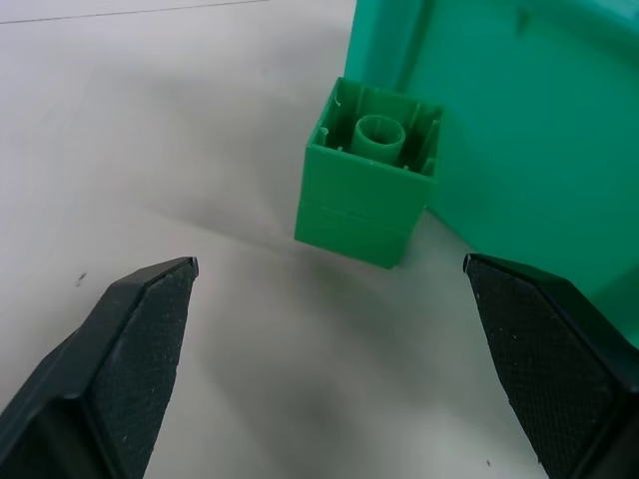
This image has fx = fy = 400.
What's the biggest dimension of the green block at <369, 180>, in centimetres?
It's about 5.6 centimetres long.
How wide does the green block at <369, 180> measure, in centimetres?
About 3.6 centimetres.
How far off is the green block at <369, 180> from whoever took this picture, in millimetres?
Its depth is about 110 millimetres.
